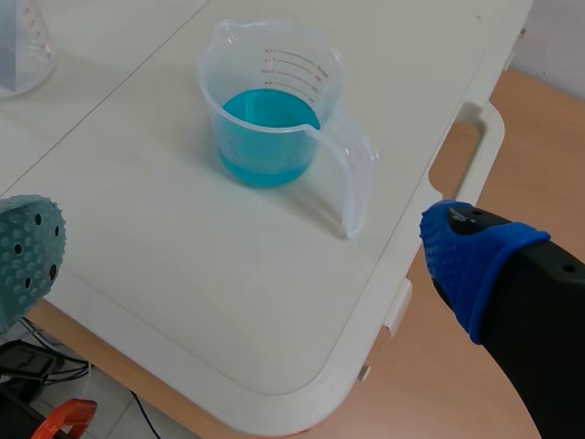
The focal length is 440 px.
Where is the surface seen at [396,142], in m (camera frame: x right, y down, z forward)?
(0.085, -0.064, 0.362)

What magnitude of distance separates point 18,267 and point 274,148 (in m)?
0.207

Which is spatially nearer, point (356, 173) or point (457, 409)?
point (356, 173)

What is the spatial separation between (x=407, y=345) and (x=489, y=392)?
0.320 ft

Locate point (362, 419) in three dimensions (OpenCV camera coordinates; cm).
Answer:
(6.8, 19.4, 43.1)

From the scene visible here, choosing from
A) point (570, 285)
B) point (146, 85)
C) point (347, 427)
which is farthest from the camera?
point (347, 427)

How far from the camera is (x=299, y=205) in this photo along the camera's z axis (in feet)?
1.076

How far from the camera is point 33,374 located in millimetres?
512

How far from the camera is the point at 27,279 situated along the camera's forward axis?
96 millimetres

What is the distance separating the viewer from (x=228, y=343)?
0.283 m

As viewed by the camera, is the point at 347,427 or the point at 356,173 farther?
the point at 347,427

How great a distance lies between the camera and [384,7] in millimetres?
427

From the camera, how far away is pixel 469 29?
16.84 inches

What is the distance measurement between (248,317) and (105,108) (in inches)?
7.92

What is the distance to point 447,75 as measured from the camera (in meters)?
0.400

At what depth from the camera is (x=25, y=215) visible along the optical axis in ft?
0.306

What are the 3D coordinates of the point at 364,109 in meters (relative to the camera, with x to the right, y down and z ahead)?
(0.062, -0.094, 0.373)

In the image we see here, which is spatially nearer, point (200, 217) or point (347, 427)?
point (200, 217)

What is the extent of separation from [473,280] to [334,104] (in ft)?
0.695

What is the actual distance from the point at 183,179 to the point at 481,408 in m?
0.378

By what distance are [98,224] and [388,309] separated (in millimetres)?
211

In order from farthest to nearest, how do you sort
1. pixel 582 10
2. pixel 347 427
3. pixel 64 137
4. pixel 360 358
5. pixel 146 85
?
pixel 582 10
pixel 347 427
pixel 146 85
pixel 64 137
pixel 360 358

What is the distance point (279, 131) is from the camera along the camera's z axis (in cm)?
26.8
